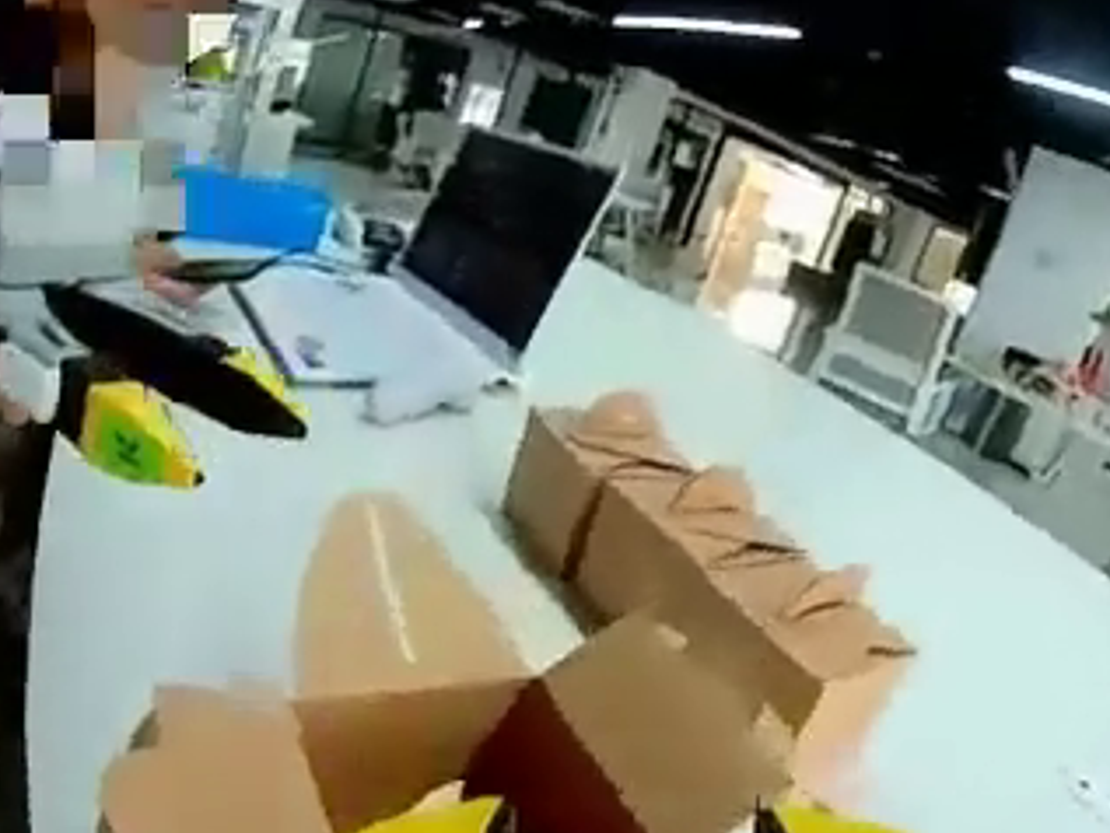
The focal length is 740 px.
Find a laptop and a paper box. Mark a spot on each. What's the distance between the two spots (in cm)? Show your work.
Laptop: at (516, 211), depth ≈ 81.6 cm
Paper box: at (569, 449), depth ≈ 48.3 cm
Difference across the image ≈ 29.8 cm
Depth difference = 81.6 − 48.3 = 33.3 cm
Total distance = √(difference across the image² + depth difference²) = √(29.8² + 33.3²) = 44.7 cm
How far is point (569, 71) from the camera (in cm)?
506.4
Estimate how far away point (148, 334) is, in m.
0.261
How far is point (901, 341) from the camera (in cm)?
272.6
